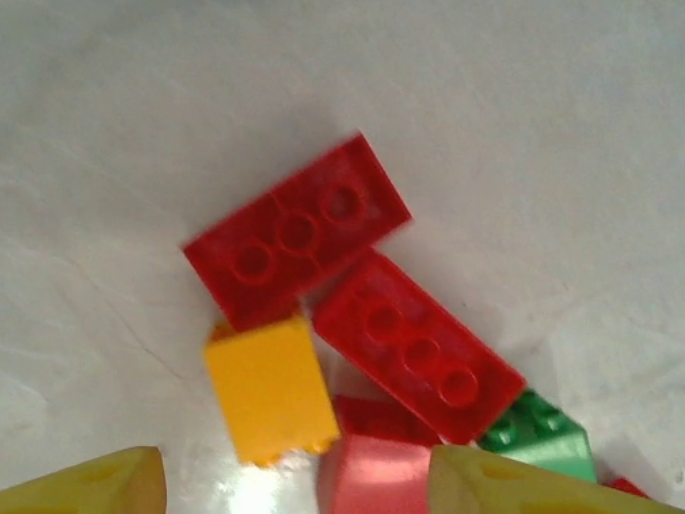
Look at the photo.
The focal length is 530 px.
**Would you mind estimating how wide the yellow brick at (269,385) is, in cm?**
That'd be about 3.1 centimeters.

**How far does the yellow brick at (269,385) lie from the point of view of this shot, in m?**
About 0.156 meters from the camera.

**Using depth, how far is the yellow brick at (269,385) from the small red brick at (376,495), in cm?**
They're about 4.9 centimeters apart.

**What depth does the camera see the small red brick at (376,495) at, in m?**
Approximately 0.164 meters.

